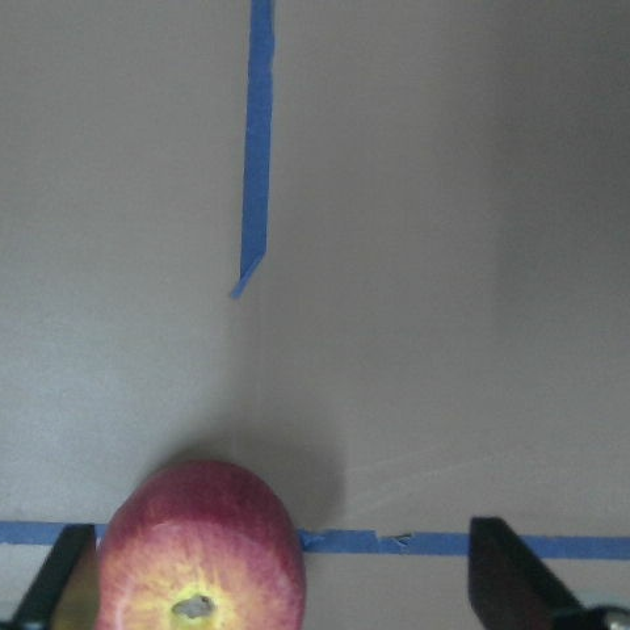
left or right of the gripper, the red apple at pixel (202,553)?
left

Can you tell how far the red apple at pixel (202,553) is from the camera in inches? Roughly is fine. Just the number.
8

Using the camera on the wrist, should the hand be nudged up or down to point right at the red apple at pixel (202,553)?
down

